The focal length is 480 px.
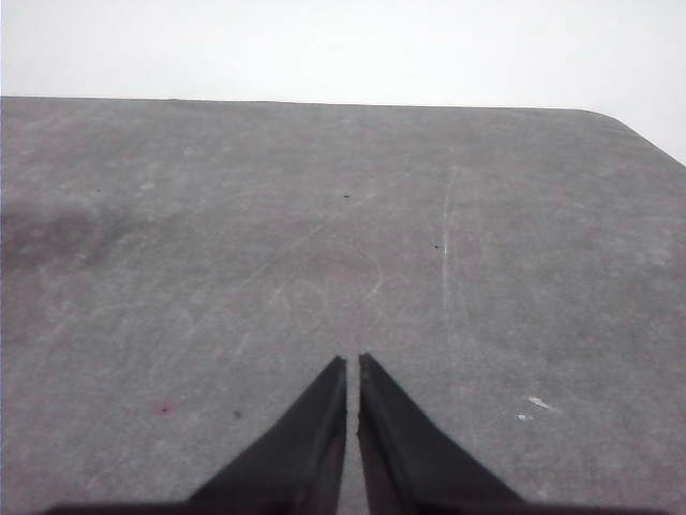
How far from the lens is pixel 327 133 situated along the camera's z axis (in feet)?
1.932

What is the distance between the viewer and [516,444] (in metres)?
0.236

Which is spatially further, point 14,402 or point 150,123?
point 150,123

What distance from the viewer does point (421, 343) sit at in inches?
11.51

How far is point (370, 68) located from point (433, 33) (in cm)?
9.3

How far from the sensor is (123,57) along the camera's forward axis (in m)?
0.654

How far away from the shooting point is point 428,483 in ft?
0.232

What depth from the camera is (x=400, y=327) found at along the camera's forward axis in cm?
30.3

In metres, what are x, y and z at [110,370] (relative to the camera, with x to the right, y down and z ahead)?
(-0.132, 0.063, 0.266)

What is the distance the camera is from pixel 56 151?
512mm

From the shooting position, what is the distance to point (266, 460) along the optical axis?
0.077 metres

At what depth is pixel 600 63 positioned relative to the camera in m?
0.662

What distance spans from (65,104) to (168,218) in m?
0.372

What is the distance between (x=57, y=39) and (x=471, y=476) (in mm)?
768

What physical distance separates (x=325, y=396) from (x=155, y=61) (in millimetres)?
679

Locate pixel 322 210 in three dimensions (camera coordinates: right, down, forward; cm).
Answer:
(-2.7, -4.0, 42.7)

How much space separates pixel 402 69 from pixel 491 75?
0.404ft

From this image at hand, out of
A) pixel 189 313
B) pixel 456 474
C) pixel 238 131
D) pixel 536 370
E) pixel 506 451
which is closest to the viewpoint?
pixel 456 474

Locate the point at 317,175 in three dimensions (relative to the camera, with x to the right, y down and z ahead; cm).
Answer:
(-3.5, -8.1, 48.8)

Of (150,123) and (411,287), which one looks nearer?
(411,287)

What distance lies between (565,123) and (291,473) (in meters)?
0.679

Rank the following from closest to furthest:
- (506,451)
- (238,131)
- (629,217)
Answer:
(506,451) < (629,217) < (238,131)

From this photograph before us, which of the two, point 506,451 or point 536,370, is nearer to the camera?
point 506,451
